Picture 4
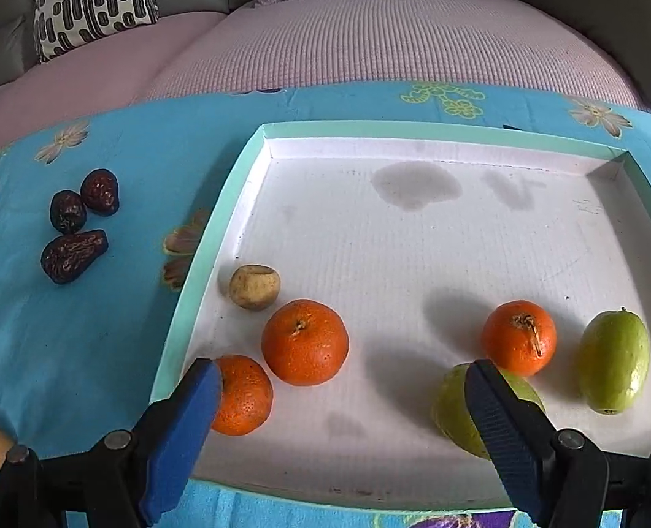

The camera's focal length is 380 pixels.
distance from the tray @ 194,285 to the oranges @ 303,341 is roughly 7.0 cm
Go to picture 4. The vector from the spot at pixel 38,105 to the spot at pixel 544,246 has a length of 77.5 cm.
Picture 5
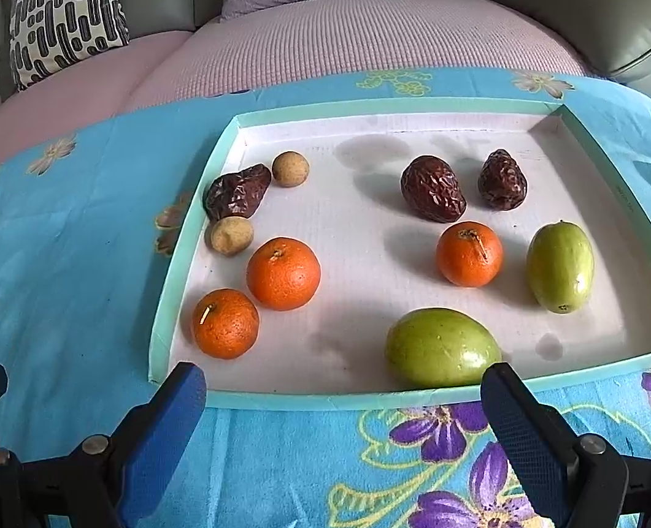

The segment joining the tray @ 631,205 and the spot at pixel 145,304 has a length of 32.9 cm.
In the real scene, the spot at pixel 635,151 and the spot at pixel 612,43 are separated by 27.1 cm, point to point.
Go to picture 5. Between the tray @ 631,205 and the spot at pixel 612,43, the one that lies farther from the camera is the spot at pixel 612,43.
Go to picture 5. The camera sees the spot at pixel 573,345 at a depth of 16.5 cm.
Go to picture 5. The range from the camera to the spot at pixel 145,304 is 22.1 cm.
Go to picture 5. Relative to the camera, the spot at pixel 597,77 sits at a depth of 39.8 cm.
